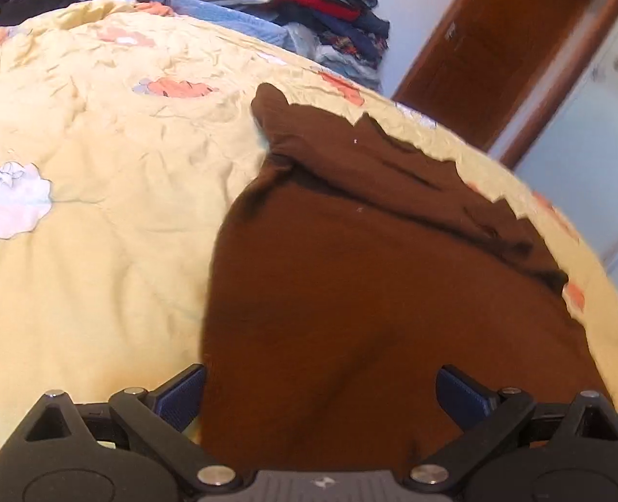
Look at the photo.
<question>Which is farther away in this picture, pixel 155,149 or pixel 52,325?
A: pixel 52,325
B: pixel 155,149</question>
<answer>B</answer>
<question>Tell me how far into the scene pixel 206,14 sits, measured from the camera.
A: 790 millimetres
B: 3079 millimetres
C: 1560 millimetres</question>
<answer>A</answer>
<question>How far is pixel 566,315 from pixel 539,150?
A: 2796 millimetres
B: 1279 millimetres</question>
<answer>B</answer>
